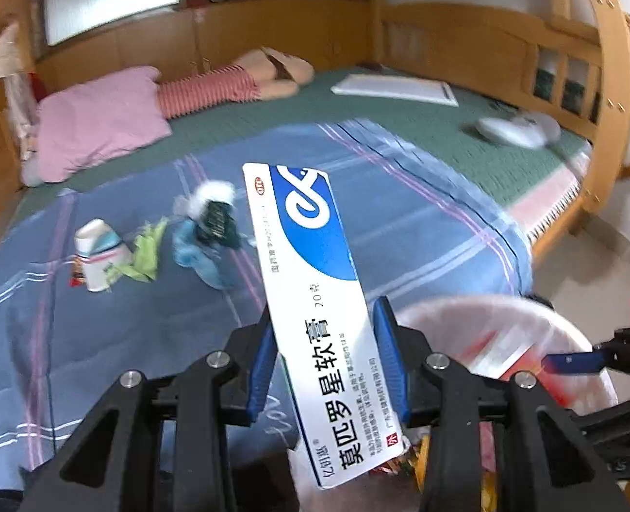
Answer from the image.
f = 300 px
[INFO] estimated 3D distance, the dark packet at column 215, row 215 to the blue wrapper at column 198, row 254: 59 mm.
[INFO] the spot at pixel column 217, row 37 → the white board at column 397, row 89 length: 920 mm.
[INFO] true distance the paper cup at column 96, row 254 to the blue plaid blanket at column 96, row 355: 140 mm.
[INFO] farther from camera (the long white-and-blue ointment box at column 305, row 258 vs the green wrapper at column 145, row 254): The green wrapper.
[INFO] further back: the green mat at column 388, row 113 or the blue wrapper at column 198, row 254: The green mat.
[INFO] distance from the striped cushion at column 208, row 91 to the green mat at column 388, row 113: 691 mm.
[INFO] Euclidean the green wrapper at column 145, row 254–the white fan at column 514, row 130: 869 mm.
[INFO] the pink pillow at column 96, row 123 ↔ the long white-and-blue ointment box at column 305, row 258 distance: 1015 mm.
